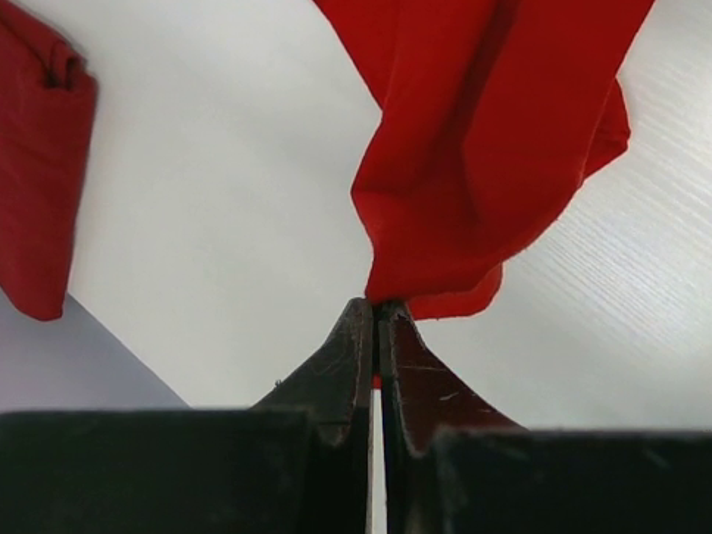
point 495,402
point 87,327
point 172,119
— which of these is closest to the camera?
point 495,402

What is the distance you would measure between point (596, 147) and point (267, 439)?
10.27 inches

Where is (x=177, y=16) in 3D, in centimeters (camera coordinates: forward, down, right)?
(36.6, -16.2, -11.5)

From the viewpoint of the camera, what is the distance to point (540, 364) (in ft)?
1.075

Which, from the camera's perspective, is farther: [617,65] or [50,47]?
[50,47]

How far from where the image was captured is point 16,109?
0.414m

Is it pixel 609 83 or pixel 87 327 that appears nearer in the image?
pixel 609 83

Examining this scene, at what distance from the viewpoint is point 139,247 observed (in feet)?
1.519

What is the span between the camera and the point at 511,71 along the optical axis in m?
0.241

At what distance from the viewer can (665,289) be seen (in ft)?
0.917

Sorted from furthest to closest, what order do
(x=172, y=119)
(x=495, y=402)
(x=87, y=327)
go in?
(x=87, y=327)
(x=172, y=119)
(x=495, y=402)

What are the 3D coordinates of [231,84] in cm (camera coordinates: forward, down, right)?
(36.3, -11.7, -7.9)

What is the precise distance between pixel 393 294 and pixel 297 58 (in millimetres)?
231

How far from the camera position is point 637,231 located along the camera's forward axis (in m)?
0.276

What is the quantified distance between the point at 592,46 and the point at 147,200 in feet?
1.093

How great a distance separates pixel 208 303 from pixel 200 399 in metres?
0.098

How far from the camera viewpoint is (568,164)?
0.239 metres

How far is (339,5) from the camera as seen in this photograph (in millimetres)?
294

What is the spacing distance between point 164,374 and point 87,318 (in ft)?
0.319

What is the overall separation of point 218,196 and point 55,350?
0.871 feet

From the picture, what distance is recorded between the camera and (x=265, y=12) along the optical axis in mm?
333

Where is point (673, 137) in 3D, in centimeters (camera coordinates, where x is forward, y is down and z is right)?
(25.4, -5.9, 14.5)
